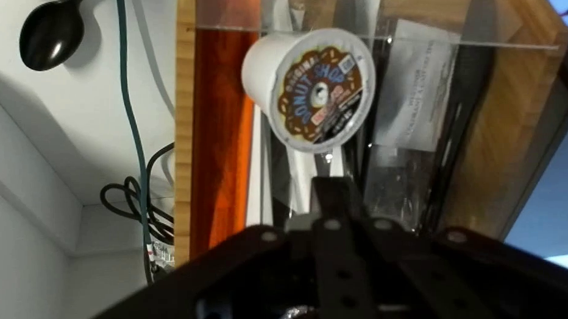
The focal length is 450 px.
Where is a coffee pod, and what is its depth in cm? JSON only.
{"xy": [309, 71], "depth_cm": 17.4}
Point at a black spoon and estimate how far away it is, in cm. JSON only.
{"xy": [52, 31], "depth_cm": 52.4}
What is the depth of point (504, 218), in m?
0.33
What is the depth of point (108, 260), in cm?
85.0
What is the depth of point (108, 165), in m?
0.79
